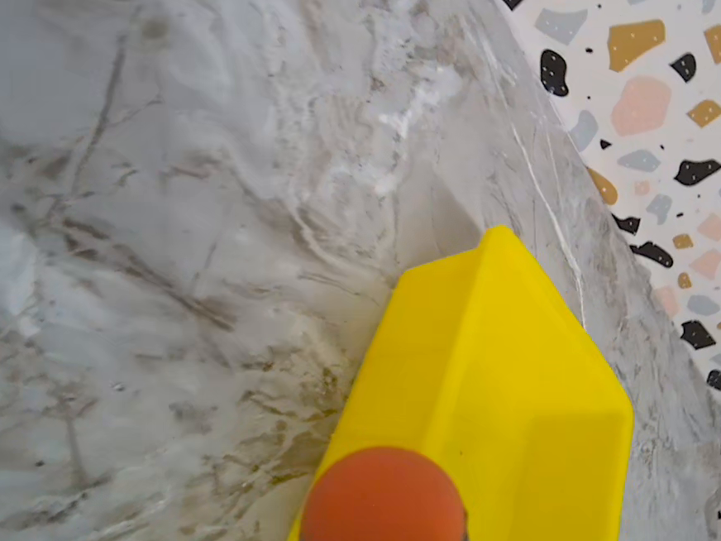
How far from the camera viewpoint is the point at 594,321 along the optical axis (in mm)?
510

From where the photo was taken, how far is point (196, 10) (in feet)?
0.911

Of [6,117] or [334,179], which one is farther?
[334,179]

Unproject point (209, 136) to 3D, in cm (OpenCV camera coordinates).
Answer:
(-7.0, -5.7, 27.0)

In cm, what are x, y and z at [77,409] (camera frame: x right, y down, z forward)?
(-10.3, 4.8, 21.1)

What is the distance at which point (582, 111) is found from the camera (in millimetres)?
559

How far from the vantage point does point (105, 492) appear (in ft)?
0.693

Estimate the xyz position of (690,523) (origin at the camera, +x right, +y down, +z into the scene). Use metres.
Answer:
(0.375, 0.268, 0.591)

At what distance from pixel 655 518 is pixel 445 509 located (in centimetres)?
57.7

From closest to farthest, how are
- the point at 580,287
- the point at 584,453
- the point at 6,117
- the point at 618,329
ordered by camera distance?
the point at 6,117 → the point at 584,453 → the point at 580,287 → the point at 618,329

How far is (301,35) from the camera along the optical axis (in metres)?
0.320

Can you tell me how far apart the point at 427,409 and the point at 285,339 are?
0.079m

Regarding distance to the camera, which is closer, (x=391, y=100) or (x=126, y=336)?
(x=126, y=336)

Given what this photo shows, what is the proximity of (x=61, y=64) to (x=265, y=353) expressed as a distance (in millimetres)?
138

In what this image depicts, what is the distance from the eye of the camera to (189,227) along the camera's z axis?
25.4cm

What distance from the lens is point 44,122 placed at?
0.731 feet

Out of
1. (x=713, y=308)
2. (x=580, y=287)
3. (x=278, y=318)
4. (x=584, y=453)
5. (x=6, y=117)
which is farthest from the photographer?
(x=713, y=308)

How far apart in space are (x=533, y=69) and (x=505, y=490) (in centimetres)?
34.8

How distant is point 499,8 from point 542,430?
1.096ft

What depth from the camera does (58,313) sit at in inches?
8.39

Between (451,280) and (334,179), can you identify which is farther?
(334,179)

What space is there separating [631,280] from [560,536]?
1.123 feet

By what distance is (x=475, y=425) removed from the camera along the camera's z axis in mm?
352
